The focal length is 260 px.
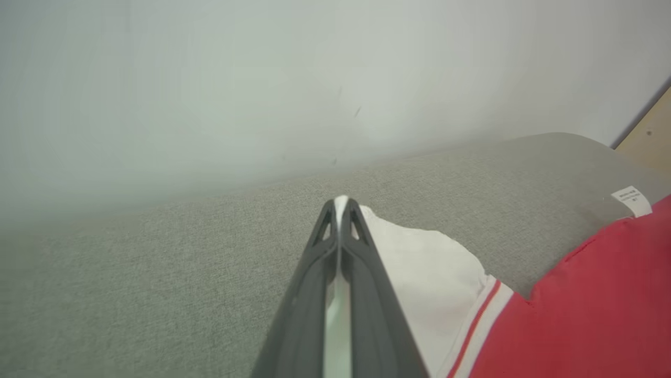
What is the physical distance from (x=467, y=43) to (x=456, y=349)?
17.52 inches

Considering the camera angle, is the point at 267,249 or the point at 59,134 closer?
the point at 267,249

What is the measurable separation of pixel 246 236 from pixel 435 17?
39.1 cm

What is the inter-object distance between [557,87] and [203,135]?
0.75 metres

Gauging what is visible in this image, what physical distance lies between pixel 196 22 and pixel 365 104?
24.2 cm

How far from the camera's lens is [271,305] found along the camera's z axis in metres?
0.18

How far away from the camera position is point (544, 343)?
0.19m

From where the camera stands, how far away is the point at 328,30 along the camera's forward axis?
0.31 m

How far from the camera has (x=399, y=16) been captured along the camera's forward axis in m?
0.34

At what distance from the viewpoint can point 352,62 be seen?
1.155 ft

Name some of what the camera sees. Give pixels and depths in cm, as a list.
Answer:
- pale wall [261,78]: 31.8 cm

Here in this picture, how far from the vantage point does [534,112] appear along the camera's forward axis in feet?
1.95

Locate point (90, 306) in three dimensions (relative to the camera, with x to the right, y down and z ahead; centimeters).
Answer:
(-16.1, 6.9, 16.0)

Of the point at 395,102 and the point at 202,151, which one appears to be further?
the point at 395,102

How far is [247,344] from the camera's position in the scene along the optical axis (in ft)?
0.51

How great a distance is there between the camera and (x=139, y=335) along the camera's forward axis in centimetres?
15.1

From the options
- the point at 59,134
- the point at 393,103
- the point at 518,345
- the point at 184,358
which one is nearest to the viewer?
the point at 184,358

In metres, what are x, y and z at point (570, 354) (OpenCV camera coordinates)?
(0.177, 0.116, 0.182)
